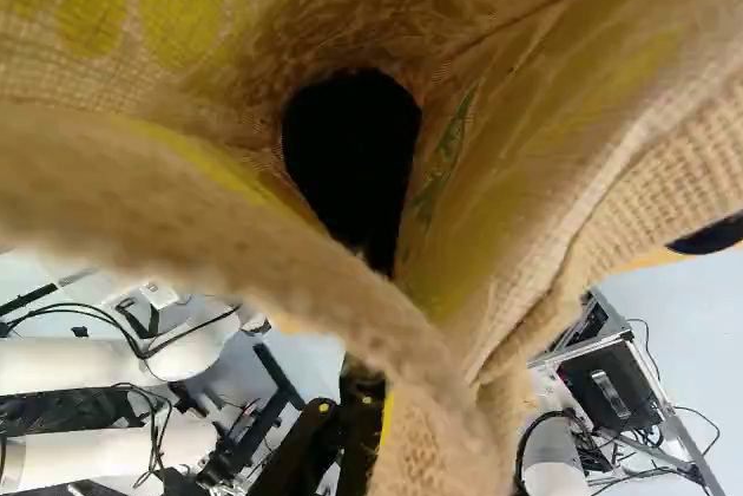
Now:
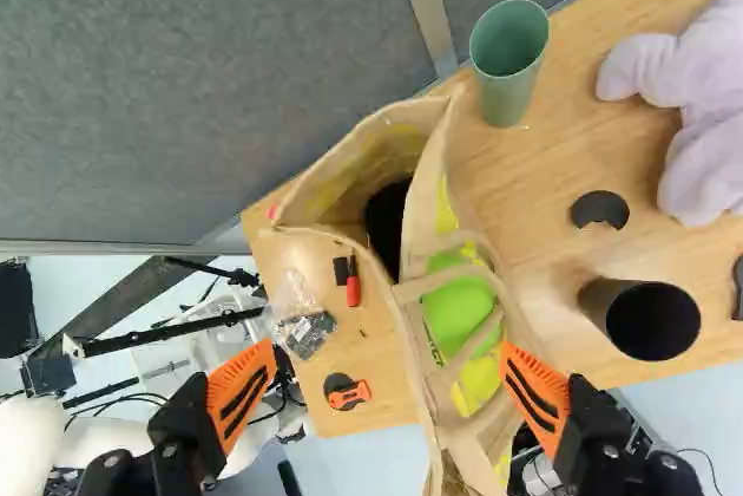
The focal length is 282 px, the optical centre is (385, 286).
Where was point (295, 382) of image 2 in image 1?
hidden
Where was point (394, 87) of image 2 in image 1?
out of view
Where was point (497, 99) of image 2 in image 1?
out of view
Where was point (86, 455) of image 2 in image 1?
[5, 383]
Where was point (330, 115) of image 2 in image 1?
out of view
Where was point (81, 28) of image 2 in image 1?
out of view
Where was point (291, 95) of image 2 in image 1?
out of view
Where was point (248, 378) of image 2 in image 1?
moved
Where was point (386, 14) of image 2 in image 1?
out of view
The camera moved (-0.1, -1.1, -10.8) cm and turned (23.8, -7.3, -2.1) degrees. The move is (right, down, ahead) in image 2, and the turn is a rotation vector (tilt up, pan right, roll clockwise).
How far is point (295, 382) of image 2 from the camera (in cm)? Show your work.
In image 1: hidden, so can't triangulate
Depth ≈ 90.3 cm
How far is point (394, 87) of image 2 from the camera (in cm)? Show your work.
In image 1: out of view, so can't triangulate
Depth ≈ 50.4 cm
